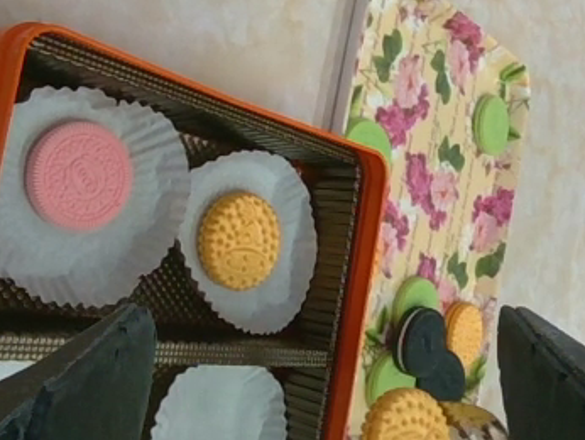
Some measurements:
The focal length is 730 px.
Numbering the items starting from the image's left edge, which gets number 1, the orange cookie @ (403, 430) or the paper liner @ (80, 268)?
[A] the orange cookie
[B] the paper liner
Answer: B
A curtain drawn sideways across the camera's view hides the paper liner sooner than the orange cookie @ (403, 430). Was it drawn from the left or right?
[A] right
[B] left
Answer: B
If the pink cookie @ (80, 163) were in the middle of the frame, which direction, left or right, would the camera turn to put the green cookie @ (492, 115) there instead?
[A] left
[B] right
Answer: B
Which of the two gets the larger horizontal pixel coordinate, the pink cookie @ (80, 163) or the green cookie @ (492, 115)?
[A] the pink cookie
[B] the green cookie
Answer: B
